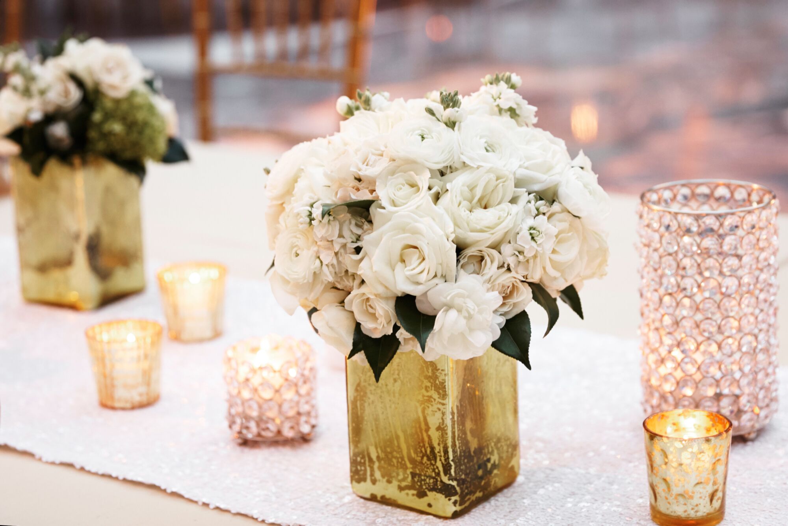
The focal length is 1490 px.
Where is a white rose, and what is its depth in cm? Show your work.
Location: (406, 256)
Edges: (359, 265), (454, 247)
Size in pixels = sqrt((454 - 359)^2 + (265 - 247)^2) = 97 px
Physical size ≈ 7.1 cm
Depth = focal length * physical size / size in pixels = 1490 * 7.1 / 97 = 109.1 cm
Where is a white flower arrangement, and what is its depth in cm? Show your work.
Location: (434, 224)
Edges: (271, 243), (609, 206)
Size in pixels = sqrt((609 - 271)^2 + (243 - 206)^2) = 340 px
Physical size ≈ 25.5 cm
Depth = focal length * physical size / size in pixels = 1490 * 25.5 / 340 = 111.8 cm
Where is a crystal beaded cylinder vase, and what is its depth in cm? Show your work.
Location: (708, 299)
Edges: (703, 180), (734, 433)
Size in pixels = sqrt((734 - 703)^2 + (433 - 180)^2) = 255 px
Physical size ≈ 21.6 cm
Depth = focal length * physical size / size in pixels = 1490 * 21.6 / 255 = 126.2 cm
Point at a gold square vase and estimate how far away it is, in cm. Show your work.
Location: (433, 430)
Edges: (350, 446), (515, 416)
Size in pixels = sqrt((515 - 350)^2 + (446 - 416)^2) = 168 px
Physical size ≈ 13.3 cm
Depth = focal length * physical size / size in pixels = 1490 * 13.3 / 168 = 118.0 cm
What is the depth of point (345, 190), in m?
1.118
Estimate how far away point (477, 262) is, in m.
1.113
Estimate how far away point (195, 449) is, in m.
1.306
